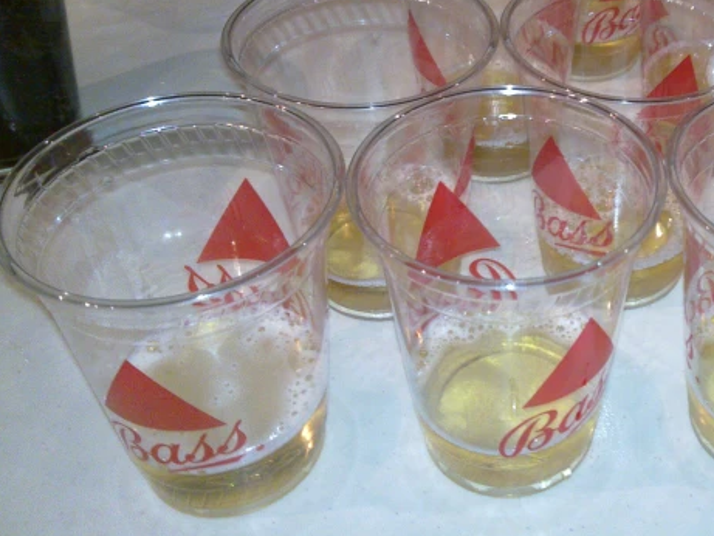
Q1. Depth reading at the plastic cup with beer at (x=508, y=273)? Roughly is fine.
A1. 56 cm

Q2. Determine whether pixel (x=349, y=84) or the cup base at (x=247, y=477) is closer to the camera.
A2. The cup base at (x=247, y=477)

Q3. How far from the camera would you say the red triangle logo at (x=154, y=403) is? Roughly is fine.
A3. 48 cm

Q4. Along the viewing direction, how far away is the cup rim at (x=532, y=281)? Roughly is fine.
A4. 45 cm

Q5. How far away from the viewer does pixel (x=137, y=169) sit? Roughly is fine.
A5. 55 cm

